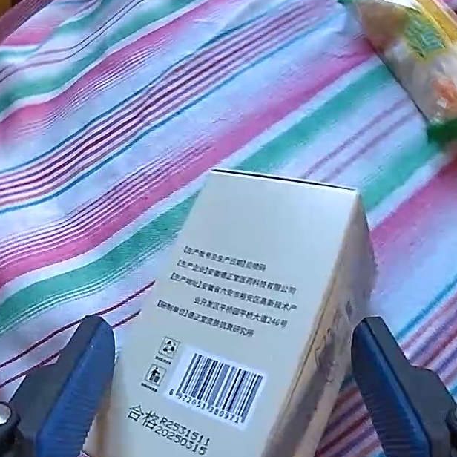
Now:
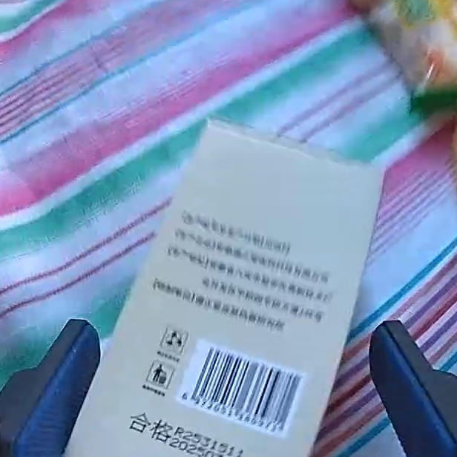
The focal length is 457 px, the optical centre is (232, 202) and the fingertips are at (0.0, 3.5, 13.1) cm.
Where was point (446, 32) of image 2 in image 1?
[456, 62]
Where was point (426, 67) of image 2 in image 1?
[440, 99]
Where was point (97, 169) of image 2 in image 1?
[146, 215]
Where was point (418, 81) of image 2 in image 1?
[433, 112]
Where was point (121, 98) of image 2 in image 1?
[164, 147]
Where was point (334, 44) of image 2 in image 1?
[356, 82]
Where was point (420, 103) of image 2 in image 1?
[436, 133]
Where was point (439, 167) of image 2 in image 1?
out of view
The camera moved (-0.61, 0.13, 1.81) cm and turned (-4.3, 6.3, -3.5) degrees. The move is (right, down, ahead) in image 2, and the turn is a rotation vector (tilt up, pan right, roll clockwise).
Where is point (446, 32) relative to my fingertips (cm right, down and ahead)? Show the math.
Match in image 1: (456, 62)
Lens distortion: noticeable, but triangulation still works here
With the camera's turn undone = (456, 62) rotated by (4.3, -6.3, 3.5) degrees = (410, 43)
Shift in x = 410 - 446 = -36 px
Pixels from centre = 410 - 232 = 178 px
Depth = (focal length · move right - pixels from centre · move ahead) / shift = (457 · (-0.61) - 178 · 1.81) / (-36) = (-278.77 - 322.18) / (-36) = -600.95 / (-36) = 16.7 cm
Right of the camera ≈ 8.9 cm
Down from the camera ≈ -7.1 cm
From the fingertips = (right, down, depth) - fingertips = (8.9, -7.1, 16.7) - (0.0, 3.5, 13.1) = (8.9, -10.6, 3.6) cm
Between the fingers? no
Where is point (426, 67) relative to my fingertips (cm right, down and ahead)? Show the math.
Match in image 1: (440, 99)
Lens distortion: noticeable, but triangulation still works here
With the camera's turn undone = (440, 99) rotated by (4.3, -6.3, 3.5) degrees = (392, 79)
Shift in x = 392 - 426 = -34 px
Pixels from centre = 392 - 232 = 160 px
Depth = (focal length · move right - pixels from centre · move ahead) / shift = (457 · (-0.61) - 160 · 1.81) / (-34) = (-278.77 - 289.6) / (-34) = -568.37 / (-34) = 16.7 cm
Right of the camera ≈ 7.8 cm
Down from the camera ≈ -5.4 cm
From the fingertips = (right, down, depth) - fingertips = (7.8, -5.4, 16.7) - (0.0, 3.5, 13.1) = (7.8, -8.9, 3.6) cm
Between the fingers? no
